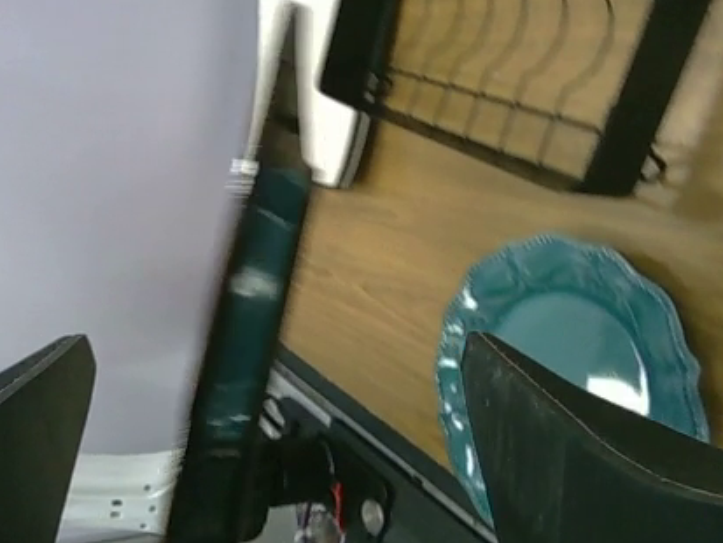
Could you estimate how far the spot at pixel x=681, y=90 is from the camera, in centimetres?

About 39.9 centimetres

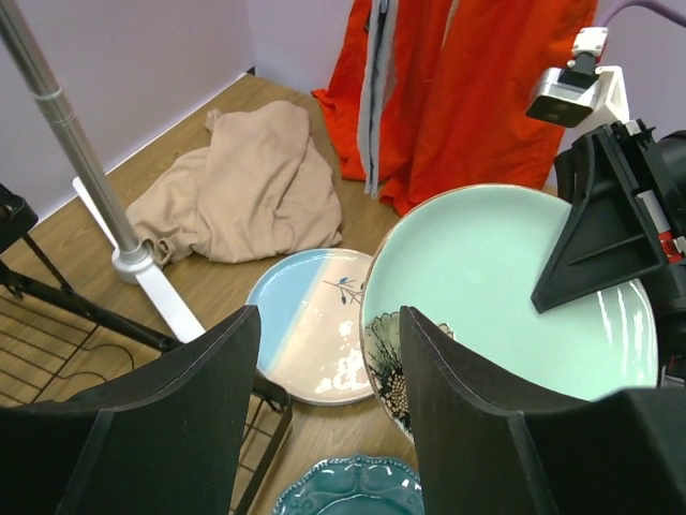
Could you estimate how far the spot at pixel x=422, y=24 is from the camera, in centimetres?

About 54.6 centimetres

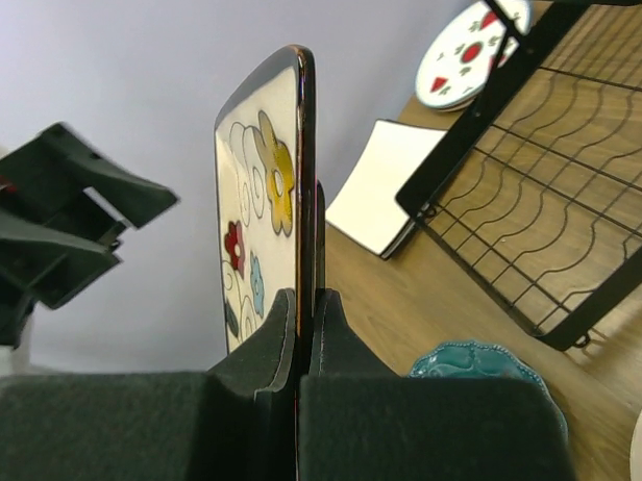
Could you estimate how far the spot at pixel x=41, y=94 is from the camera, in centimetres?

About 59.0 centimetres

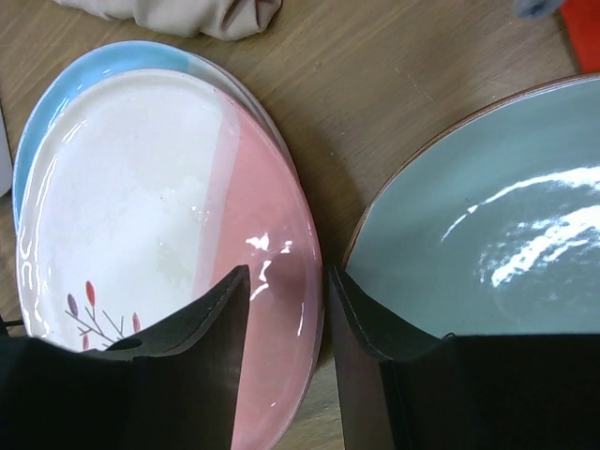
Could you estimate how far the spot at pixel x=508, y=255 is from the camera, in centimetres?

About 15.0 centimetres

